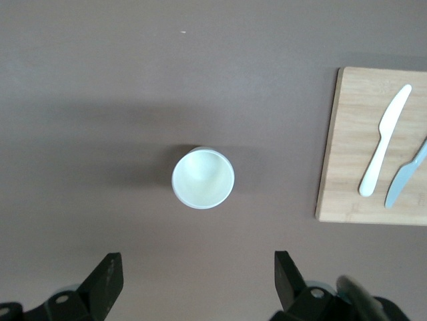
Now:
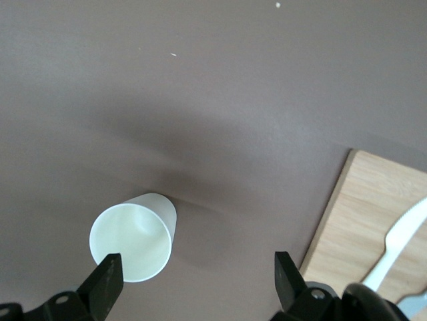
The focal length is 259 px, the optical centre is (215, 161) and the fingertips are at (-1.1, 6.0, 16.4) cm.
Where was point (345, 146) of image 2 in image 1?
[333, 67]
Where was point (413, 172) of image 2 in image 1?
[388, 72]
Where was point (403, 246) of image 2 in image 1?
[392, 130]
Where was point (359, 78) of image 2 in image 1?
[332, 10]
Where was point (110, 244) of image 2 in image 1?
[184, 190]
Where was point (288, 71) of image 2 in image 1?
[276, 20]
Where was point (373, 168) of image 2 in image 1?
[358, 77]
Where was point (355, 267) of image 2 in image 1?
[362, 155]
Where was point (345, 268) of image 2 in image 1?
[355, 159]
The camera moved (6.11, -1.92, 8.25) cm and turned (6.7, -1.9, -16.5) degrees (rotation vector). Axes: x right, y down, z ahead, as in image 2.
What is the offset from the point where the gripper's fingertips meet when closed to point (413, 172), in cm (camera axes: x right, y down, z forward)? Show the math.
In image 1: (388, 72)
Lens distortion: small
Without the rotation = (388, 72) rotated by (-6.7, 1.9, 16.5) degrees = (411, 156)
Parallax in y = 156 - 172 = -16 px
Pixels from centre = 156 - 161 = -5 px
Depth = (focal length * move down - pixels from centre * move ahead) / parallax = (259 * (-1.92) - (-5) * 8.25) / (-16) = (-497.28 - (-41.25)) / (-16) = -456.03 / (-16) = 28.5 cm
Right of the camera: about 22.1 cm
Down from the camera: about 1.2 cm
Offset = (right, down, depth) - fingertips = (22.1, 1.2, 28.5) - (-1.1, 6.0, 16.4) = (23.2, -4.8, 12.1) cm
Would the fingertips close on that exact spot? no
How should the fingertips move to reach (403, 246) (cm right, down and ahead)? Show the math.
In image 1: (392, 130)
Lens distortion: small
Without the rotation = (392, 130) rotated by (-6.7, 1.9, 16.5) degrees = (403, 214)
Parallax in y = 214 - 246 = -32 px
Pixels from centre = 214 - 161 = 53 px
Depth = (focal length * move down - pixels from centre * move ahead) / parallax = (259 * (-1.92) - 53 * 8.25) / (-32) = (-497.28 - 437.25) / (-32) = -934.53 / (-32) = 29.2 cm
Right of the camera: about 21.5 cm
Down from the camera: about 9.7 cm
Offset = (right, down, depth) - fingertips = (21.5, 9.7, 29.2) - (-1.1, 6.0, 16.4) = (22.6, 3.7, 12.8) cm
Would the fingertips close on that exact spot? no
